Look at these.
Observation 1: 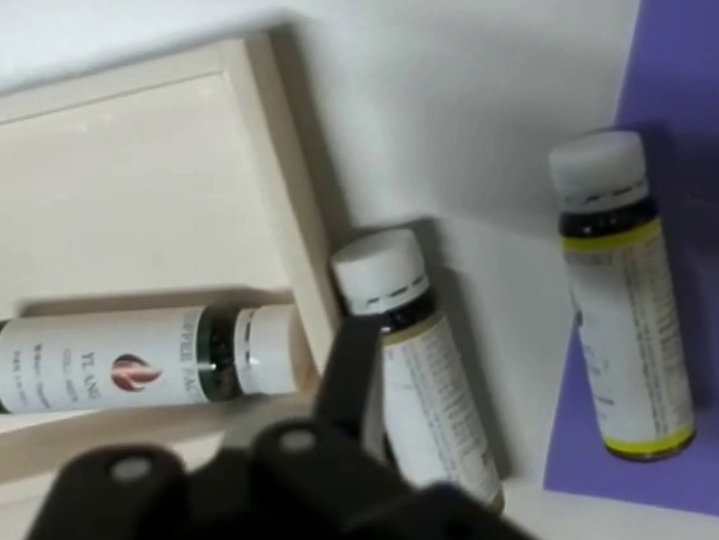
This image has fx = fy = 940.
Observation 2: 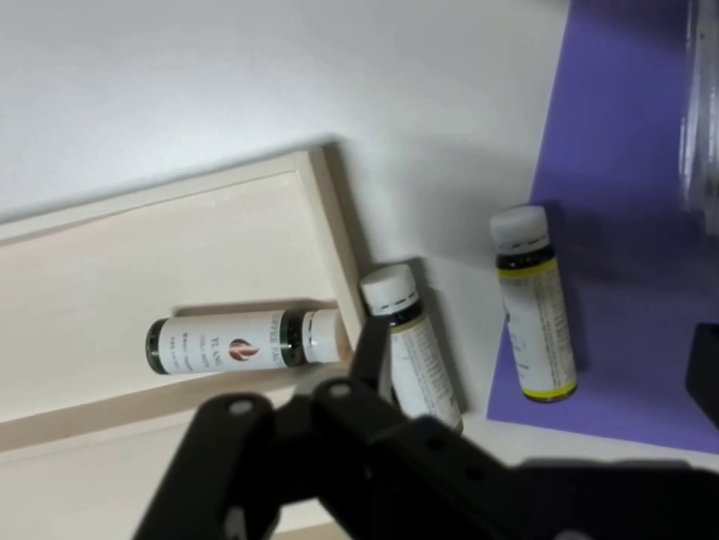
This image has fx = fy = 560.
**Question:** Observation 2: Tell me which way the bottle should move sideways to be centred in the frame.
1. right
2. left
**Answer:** 2.

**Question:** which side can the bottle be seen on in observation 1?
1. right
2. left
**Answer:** 1.

